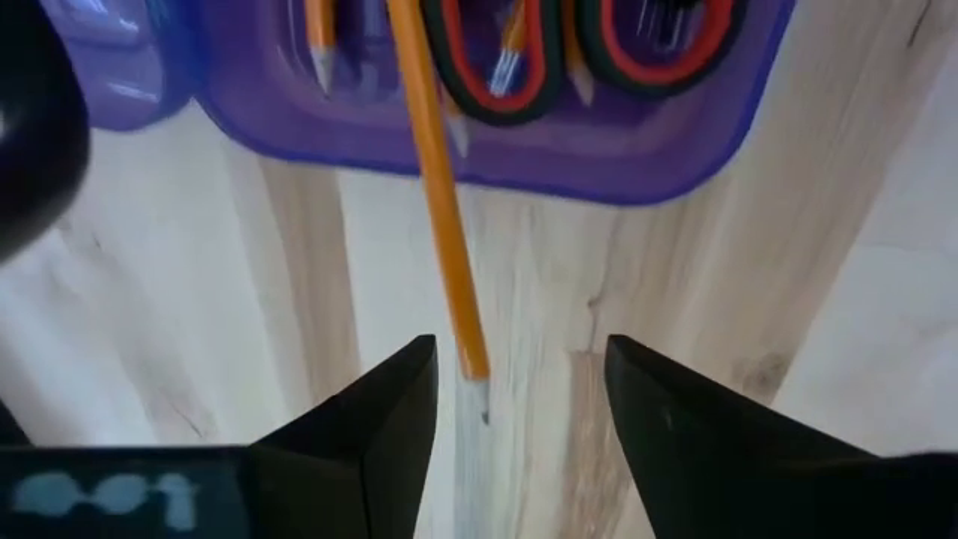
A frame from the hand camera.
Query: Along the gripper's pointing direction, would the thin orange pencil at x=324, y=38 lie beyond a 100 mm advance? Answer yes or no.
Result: no
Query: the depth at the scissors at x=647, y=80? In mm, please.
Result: 117
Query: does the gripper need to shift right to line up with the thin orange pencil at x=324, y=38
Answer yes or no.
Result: no
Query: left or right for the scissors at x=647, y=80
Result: right
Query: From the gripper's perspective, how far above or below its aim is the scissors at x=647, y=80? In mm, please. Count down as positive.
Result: -60
